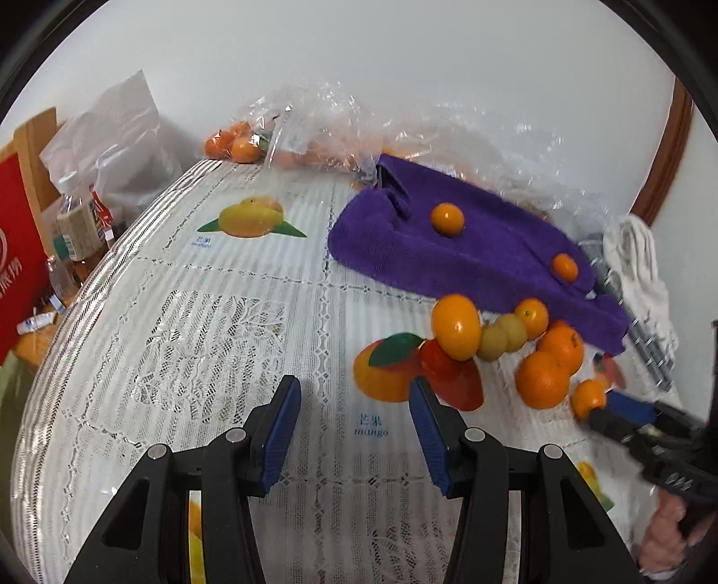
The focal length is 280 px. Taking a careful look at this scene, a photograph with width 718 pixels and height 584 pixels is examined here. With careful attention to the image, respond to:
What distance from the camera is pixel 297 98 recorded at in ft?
0.850

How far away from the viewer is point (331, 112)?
27.4cm

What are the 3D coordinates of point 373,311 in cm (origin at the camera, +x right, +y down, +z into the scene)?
(1.2, 0.0, 17.6)

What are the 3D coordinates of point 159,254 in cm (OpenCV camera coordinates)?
(-14.3, -4.2, 16.2)

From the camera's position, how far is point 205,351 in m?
0.128

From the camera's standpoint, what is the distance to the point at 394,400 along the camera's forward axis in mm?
138

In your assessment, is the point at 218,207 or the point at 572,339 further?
the point at 218,207

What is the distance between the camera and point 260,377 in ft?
0.419

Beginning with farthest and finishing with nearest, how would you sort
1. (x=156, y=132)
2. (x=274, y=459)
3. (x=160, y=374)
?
1. (x=156, y=132)
2. (x=160, y=374)
3. (x=274, y=459)

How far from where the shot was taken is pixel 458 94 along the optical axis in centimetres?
31.7

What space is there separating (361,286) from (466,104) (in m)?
0.385

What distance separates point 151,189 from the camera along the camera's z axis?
0.306m

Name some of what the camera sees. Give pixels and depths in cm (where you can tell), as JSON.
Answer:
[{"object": "plain white wall", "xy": [404, 68]}, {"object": "table", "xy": [180, 288], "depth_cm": 14.9}]

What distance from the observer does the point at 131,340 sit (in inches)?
4.57

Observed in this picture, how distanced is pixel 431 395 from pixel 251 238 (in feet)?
0.553

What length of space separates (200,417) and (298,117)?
32.1cm

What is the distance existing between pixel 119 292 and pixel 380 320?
0.177 m

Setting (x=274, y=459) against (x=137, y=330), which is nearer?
(x=274, y=459)
